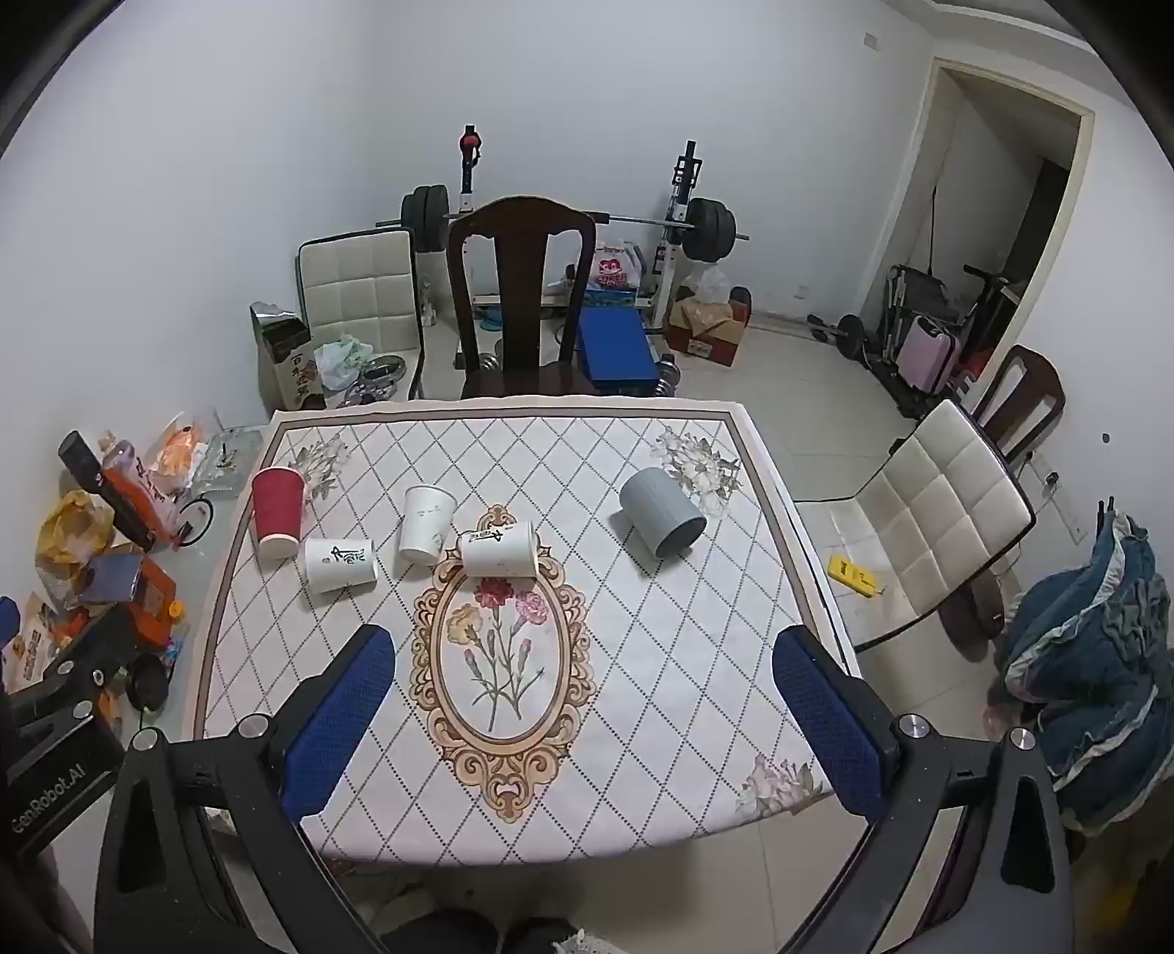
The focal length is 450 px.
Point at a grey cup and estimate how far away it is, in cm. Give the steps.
Pixel: (662, 514)
Edge pixels: (631, 478), (688, 546)
Size in the image = sqrt((688 - 631)^2 + (546 - 478)^2) = 89 px
True size: about 12.2 cm
Depth = focal length * true size / size in the image = 450 * 12.2 / 89 = 61.7 cm
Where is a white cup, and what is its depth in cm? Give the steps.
Pixel: (430, 508)
Edge pixels: (417, 563), (434, 486)
Size in the image = sqrt((434 - 417)^2 + (563 - 486)^2) = 79 px
True size: about 10.1 cm
Depth = focal length * true size / size in the image = 450 * 10.1 / 79 = 57.5 cm
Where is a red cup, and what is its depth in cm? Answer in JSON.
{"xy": [279, 488], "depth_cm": 53.1}
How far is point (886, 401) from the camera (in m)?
2.32
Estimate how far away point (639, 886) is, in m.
0.83
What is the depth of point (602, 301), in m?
2.01
